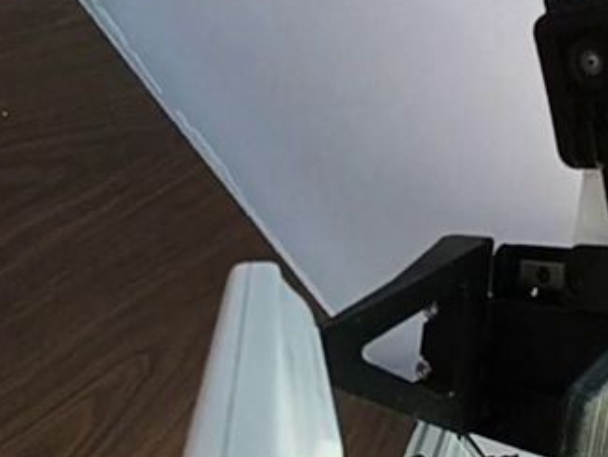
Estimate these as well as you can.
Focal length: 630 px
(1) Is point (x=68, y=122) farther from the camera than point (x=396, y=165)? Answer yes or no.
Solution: No
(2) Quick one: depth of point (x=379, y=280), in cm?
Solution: About 76 centimetres from the camera.
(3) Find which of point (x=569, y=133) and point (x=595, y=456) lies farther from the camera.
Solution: Point (x=569, y=133) is further away.
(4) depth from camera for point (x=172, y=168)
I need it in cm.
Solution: Looks like 67 centimetres.
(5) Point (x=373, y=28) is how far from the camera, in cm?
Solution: Around 66 centimetres.
